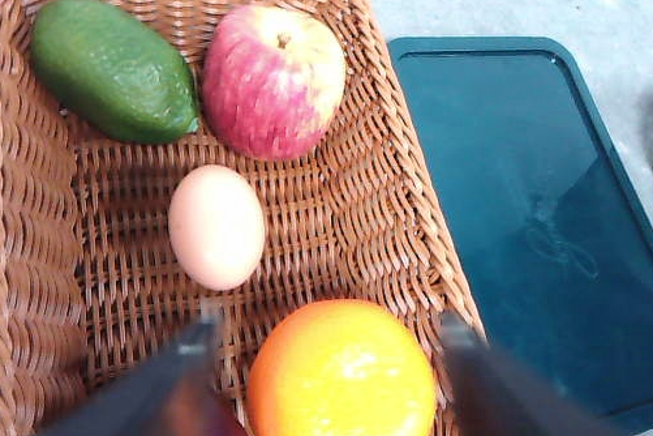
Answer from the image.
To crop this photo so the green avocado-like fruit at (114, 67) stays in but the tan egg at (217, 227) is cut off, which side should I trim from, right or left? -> right
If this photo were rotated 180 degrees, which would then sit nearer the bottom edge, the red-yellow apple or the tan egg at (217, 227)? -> the red-yellow apple
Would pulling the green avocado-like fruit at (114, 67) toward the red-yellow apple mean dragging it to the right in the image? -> yes
